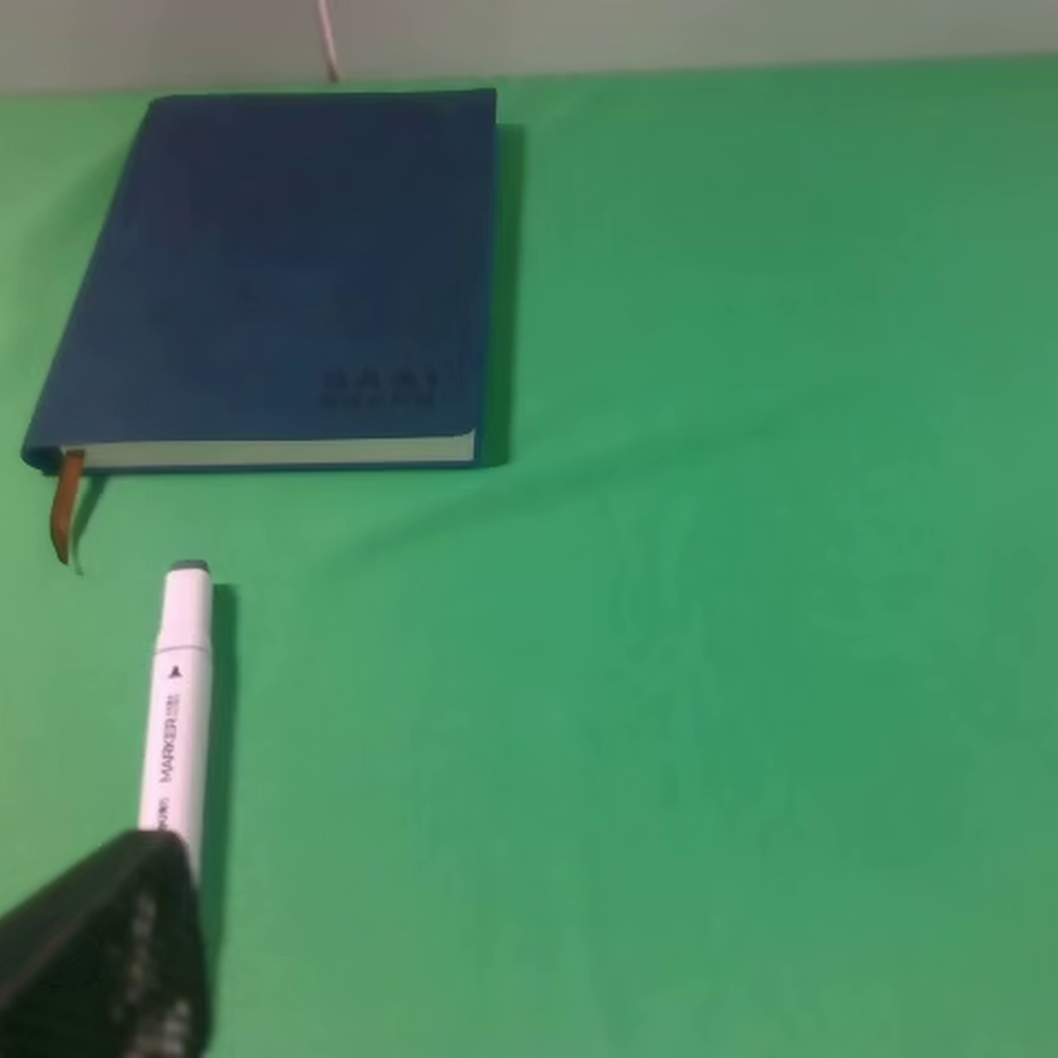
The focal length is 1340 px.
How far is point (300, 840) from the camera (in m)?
0.390
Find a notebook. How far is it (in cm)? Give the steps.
Location: (281, 309)
Endpoints: (82, 284), (489, 278)
Size in the image = √((489 − 82)² + (284 − 278)²) = 407 px
Physical size ≈ 15.7 cm
Distance = focal length × physical size / size in the image = 1340 × 15.7 / 407 = 51.7 cm
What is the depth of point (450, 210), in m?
0.555
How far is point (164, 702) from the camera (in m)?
0.401
